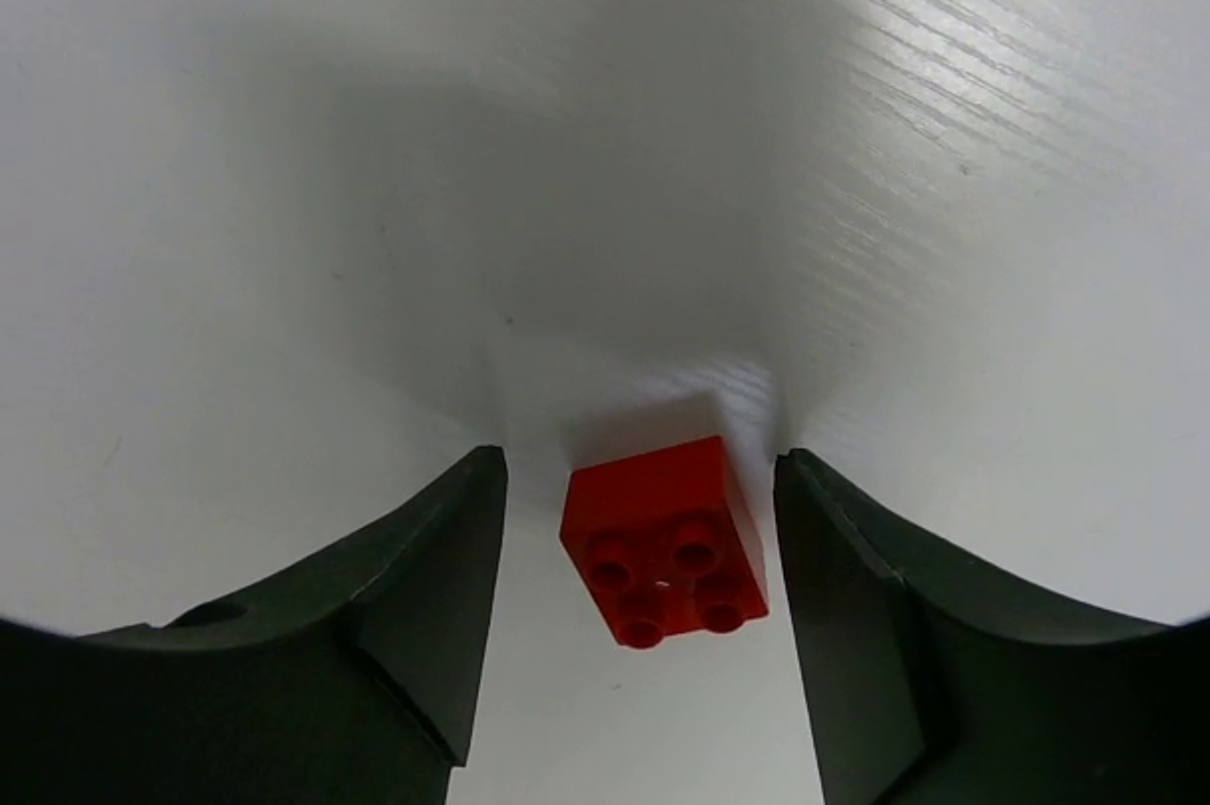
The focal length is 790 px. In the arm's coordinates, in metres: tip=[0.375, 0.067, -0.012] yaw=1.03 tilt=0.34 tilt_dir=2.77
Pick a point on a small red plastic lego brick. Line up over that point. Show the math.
Small red plastic lego brick: at (658, 536)
Where the gripper would land: (637, 462)
Offset right in the picture ≈ 0.004 m
Offset up in the picture ≈ -0.003 m
Picture right, in the arm's axes = (cos(yaw), sin(yaw)) = (cos(1.03), sin(1.03)) = (0.515, 0.857)
Picture up, in the arm's axes = (-sin(yaw), cos(yaw)) = (-0.857, 0.515)
Move = offset right * picture right + offset up * picture up = 0.004 * (0.515, 0.857) + (-0.003) * (-0.857, 0.515) = (0.005, 0.002) m
Target = tip + move = (0.375, 0.067) + (0.005, 0.002) = (0.380, 0.069) m
Length of the move = sqrt(0.005^2 + 0.002^2) = 0.005 m
Lined up before the move (within 0.02 m)? 0.005 < 0.02, so yes
